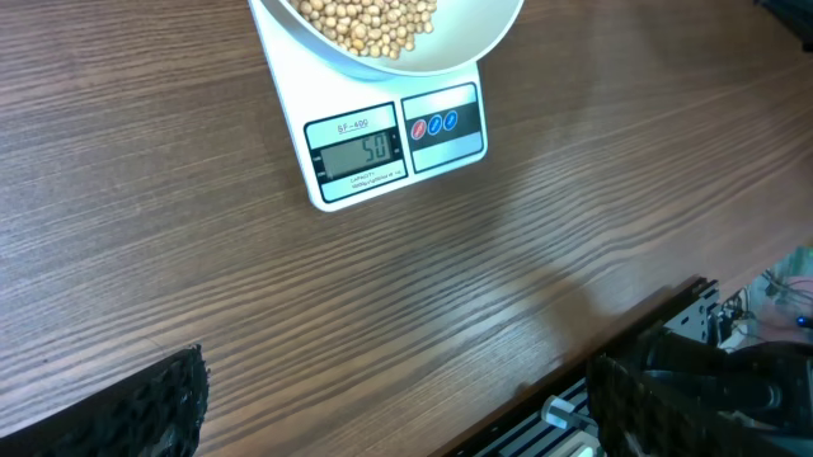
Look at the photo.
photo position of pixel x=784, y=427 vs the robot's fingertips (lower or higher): lower
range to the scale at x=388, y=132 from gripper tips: 0.222 m
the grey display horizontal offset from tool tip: 0.034 m left
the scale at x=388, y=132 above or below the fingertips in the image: above
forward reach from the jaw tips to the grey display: 0.208 m
